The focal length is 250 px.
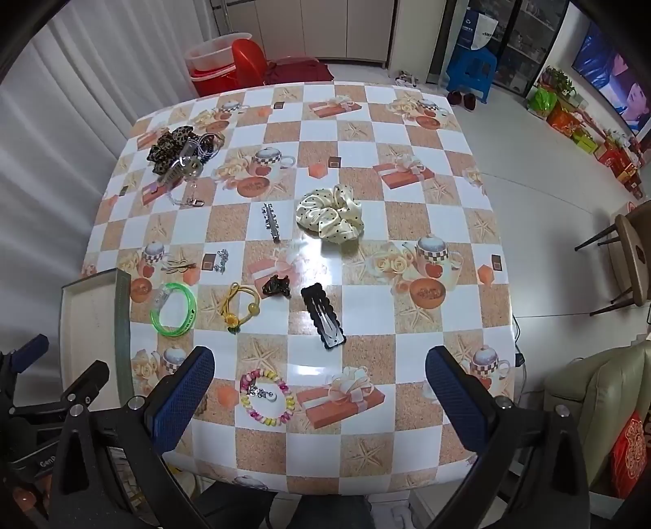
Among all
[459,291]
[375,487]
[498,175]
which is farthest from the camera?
[498,175]

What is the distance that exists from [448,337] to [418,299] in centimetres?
6.6

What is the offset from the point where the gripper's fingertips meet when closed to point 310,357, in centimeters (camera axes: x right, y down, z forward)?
(-1.1, 6.0, 16.4)

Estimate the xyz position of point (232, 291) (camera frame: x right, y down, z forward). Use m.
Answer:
(-0.116, 0.018, 0.320)

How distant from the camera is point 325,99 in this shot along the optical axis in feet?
1.38

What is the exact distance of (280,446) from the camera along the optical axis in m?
0.26

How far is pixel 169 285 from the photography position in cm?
32.6

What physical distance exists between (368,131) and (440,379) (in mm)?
433

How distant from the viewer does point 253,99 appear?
432 mm

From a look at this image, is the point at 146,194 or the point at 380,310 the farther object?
the point at 146,194

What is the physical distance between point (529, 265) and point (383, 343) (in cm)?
117.9

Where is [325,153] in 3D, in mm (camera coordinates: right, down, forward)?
(12, -207, 380)

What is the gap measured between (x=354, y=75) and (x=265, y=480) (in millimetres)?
2029

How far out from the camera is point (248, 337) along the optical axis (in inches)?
11.90

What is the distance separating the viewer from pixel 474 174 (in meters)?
0.36

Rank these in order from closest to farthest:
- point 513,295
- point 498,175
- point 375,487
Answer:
point 375,487, point 513,295, point 498,175

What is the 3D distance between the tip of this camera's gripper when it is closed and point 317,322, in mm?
175

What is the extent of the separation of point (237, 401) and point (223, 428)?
1.81 inches

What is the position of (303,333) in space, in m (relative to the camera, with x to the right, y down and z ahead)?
(-0.019, 0.068, 0.302)

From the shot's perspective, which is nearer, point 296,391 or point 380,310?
point 296,391

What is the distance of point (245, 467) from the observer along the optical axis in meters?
0.25

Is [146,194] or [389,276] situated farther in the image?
[146,194]

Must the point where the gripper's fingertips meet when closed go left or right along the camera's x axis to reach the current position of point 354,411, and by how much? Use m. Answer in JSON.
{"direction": "right", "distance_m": 0.042}

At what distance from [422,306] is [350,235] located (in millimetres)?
132

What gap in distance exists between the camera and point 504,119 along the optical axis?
47.61 inches

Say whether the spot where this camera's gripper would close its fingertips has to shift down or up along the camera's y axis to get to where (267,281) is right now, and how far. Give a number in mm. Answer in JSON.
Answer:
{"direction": "up", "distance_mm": 31}

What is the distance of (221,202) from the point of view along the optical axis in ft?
1.19
